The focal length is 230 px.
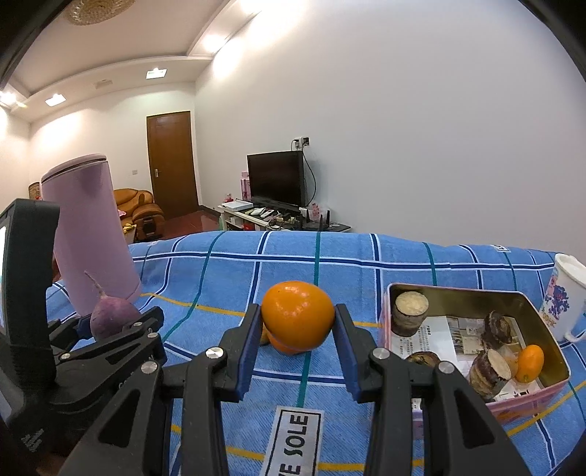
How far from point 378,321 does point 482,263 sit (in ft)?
0.606

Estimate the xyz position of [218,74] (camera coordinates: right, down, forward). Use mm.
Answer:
(-1179, -2690, 2463)

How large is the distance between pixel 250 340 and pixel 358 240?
0.810 ft

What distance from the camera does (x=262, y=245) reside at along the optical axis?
318mm

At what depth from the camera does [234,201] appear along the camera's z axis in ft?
7.882

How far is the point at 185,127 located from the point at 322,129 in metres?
3.477

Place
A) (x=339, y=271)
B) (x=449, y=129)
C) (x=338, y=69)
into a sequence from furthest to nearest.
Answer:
(x=338, y=69) > (x=449, y=129) > (x=339, y=271)

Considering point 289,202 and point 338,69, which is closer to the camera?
point 338,69

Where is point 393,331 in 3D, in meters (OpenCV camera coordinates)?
(0.107, 0.087, 0.218)

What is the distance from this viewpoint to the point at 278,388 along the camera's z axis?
0.168m

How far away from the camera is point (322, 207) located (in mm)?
1764

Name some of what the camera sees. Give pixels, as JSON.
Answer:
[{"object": "pink tin box", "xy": [527, 397]}, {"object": "small orange fruit", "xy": [529, 363]}, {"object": "white printed mug", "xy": [566, 300]}]

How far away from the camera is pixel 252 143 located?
2.254m

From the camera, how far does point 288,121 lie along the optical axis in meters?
1.753

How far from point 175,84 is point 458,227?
5.009 meters

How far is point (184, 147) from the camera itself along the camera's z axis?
12.042ft

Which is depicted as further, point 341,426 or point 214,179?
point 214,179

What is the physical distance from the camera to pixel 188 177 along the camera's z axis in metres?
3.918
